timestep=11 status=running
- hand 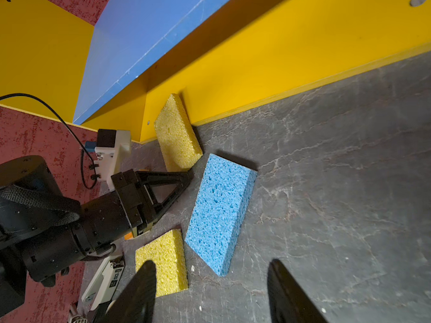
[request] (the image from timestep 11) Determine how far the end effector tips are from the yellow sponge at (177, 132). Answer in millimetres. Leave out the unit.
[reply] 273
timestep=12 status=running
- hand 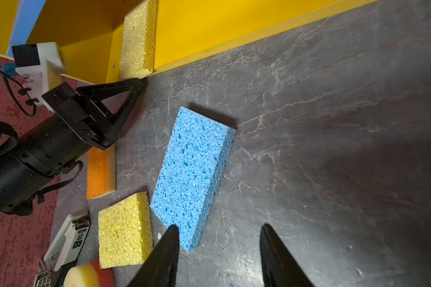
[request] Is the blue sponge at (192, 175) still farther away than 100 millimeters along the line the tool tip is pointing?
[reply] no
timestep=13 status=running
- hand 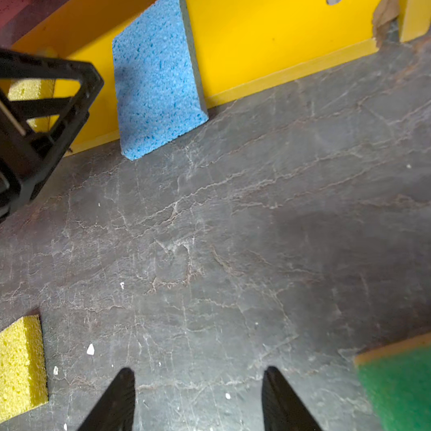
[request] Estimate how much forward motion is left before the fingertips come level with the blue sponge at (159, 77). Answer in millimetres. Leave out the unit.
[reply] 181
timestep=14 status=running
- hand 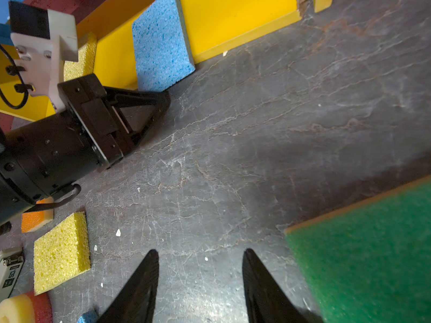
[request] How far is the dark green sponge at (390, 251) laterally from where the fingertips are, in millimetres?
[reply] right: 105
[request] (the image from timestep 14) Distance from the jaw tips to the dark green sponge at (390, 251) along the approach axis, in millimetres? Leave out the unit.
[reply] 5
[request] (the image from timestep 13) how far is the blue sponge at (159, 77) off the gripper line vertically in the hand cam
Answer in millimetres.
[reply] up: 93
